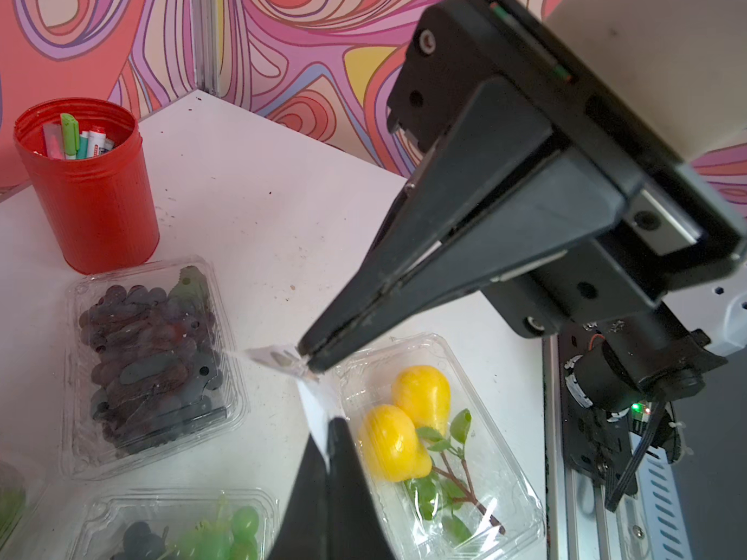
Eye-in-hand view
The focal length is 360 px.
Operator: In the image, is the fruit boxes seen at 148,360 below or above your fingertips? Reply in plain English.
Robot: The fruit boxes seen at 148,360 appears above the fingertips in the image.
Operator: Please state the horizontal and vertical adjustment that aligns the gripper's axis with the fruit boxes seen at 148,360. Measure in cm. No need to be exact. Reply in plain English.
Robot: To center the fruit boxes seen at 148,360 on the tool axis, the gripper moves 15 centimetres left and 14 centimetres down.
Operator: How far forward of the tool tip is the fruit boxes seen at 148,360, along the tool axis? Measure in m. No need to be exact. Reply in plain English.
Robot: The approach depth from the fingertips to the fruit boxes seen at 148,360 is about 0.16 metres.
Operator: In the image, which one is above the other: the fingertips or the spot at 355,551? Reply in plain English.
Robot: The fingertips appear above the spot at 355,551 in the image.
